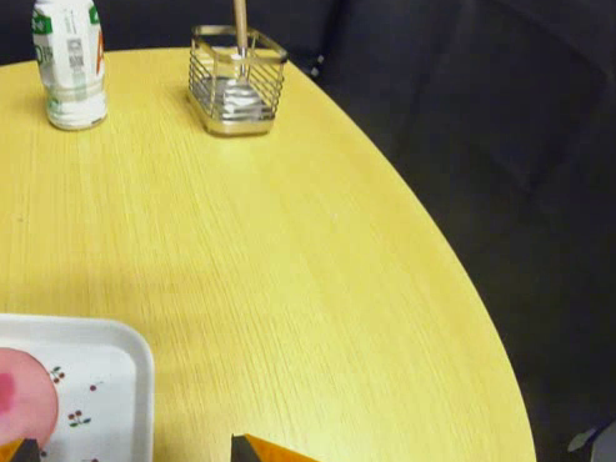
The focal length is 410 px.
Guess how far the round wooden table near x=280, y=289 is from the lens. Give it in mm.
Answer:
284
What is the depth value of the square white plate near x=105, y=413, in mm?
Answer:
186
Tell me the distance from the viewpoint to the white bottle near x=70, y=45. Give it in mm.
Answer:
288
